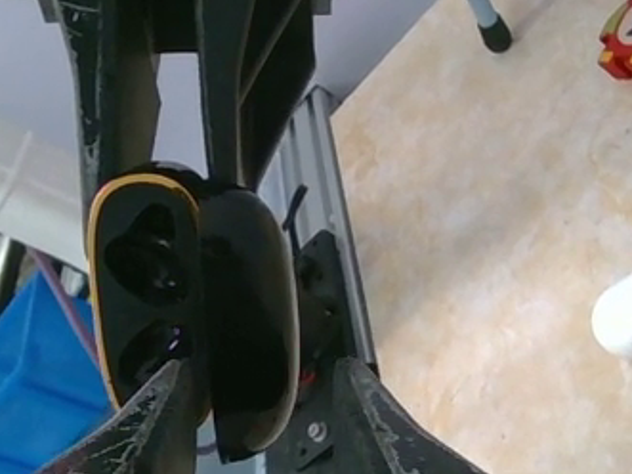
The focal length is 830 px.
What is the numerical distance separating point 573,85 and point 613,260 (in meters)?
0.14

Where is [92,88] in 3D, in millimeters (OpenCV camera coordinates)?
(-46, -31, 170)

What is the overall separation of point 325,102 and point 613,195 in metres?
0.41

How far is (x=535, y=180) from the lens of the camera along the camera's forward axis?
521 millimetres

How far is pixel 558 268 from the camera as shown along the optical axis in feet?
1.55

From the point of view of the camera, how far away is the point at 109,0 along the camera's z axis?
0.552ft

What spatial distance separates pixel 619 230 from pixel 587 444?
118 millimetres

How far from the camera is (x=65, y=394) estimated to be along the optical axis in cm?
85.6

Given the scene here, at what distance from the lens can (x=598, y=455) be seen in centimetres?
39.6

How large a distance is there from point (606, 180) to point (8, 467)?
0.73m

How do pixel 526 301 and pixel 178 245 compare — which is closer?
pixel 178 245

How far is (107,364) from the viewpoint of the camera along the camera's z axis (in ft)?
0.52

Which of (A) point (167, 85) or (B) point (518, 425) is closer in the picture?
(B) point (518, 425)

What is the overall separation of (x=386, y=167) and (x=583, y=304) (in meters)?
0.26

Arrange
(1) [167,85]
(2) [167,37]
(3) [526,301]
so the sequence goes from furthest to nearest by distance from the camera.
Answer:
(1) [167,85]
(3) [526,301]
(2) [167,37]

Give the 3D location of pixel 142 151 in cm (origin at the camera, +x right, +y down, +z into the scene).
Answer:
(-4.1, -2.0, 19.5)

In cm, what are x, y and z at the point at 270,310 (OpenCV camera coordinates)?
(-0.9, 1.4, 15.2)

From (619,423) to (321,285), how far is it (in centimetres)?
29.5

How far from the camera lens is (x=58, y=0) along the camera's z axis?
0.17 meters

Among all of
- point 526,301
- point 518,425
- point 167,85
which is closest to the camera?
point 518,425

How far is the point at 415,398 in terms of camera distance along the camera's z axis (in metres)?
0.52

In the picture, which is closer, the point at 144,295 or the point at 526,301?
the point at 144,295

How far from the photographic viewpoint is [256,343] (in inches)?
6.05
